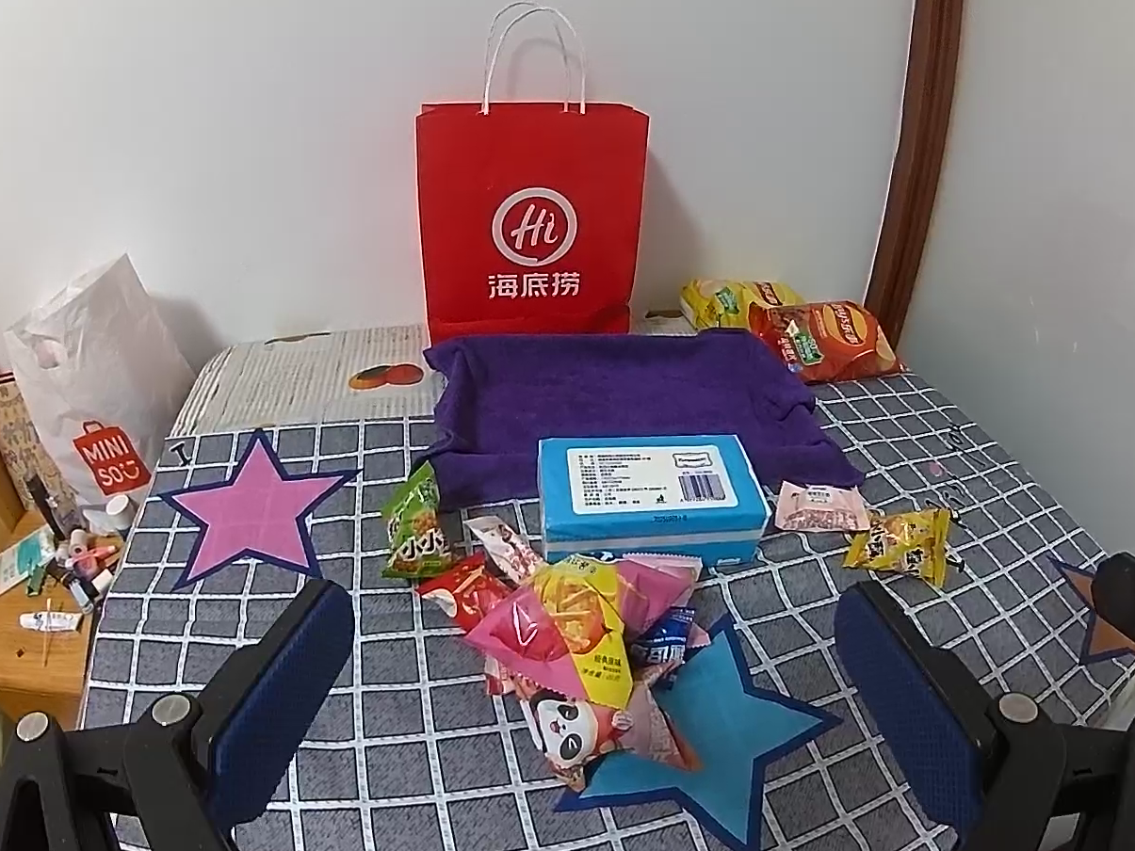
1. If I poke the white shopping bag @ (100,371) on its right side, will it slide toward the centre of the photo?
no
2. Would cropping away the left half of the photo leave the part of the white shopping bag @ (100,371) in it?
no
